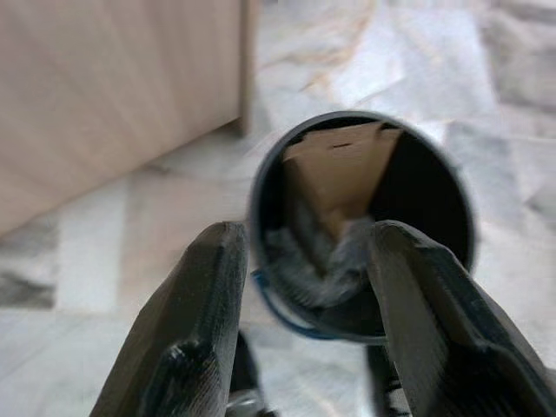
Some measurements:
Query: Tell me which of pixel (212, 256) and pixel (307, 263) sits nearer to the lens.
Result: pixel (212, 256)
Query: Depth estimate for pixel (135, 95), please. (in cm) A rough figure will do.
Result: 43cm
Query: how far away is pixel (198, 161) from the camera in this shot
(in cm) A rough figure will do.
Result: 72cm
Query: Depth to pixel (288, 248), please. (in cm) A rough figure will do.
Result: 64cm
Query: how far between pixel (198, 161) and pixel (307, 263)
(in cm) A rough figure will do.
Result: 30cm
